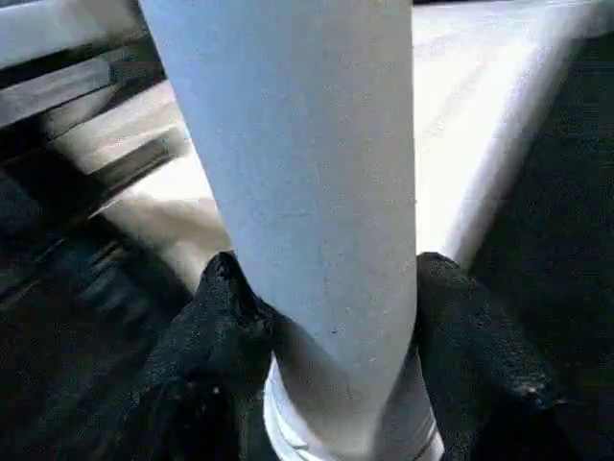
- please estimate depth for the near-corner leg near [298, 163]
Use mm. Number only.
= 63
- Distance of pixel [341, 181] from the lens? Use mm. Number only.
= 65
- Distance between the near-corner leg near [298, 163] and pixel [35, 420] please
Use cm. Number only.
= 17.9
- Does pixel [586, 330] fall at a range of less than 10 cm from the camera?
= No
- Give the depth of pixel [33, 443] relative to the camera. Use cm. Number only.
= 15.4
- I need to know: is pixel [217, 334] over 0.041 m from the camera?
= Yes
